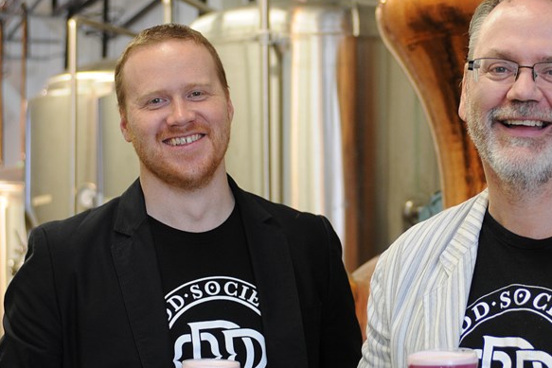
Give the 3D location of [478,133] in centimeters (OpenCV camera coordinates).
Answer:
(36, -9, 185)

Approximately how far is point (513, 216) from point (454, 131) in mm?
1504

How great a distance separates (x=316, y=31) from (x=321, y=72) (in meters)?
0.18

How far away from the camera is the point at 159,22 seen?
10.6 m

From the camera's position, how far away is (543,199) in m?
1.81

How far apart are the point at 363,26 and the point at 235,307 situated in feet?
8.19

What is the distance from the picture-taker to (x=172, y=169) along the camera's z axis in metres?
2.22

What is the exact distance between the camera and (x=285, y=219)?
238 centimetres

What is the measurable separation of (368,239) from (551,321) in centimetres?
265

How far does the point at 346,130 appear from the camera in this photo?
172 inches

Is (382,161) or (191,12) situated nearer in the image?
(382,161)

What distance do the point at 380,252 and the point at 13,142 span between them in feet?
38.9

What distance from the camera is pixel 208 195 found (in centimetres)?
227

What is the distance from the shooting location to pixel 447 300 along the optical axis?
182cm

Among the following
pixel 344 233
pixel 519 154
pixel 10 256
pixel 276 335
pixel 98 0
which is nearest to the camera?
pixel 519 154

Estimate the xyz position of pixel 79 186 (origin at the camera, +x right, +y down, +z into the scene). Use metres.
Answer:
(-1.17, 0.02, 6.45)

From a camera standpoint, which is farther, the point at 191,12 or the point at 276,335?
the point at 191,12

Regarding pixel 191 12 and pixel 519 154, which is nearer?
pixel 519 154

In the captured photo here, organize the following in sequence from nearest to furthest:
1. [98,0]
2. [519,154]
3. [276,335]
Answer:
[519,154], [276,335], [98,0]

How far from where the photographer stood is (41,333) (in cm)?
221

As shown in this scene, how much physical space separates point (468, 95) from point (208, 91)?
616 millimetres

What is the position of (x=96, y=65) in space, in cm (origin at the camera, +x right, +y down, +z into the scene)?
(-117, -77, 702)

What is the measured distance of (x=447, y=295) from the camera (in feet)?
5.99
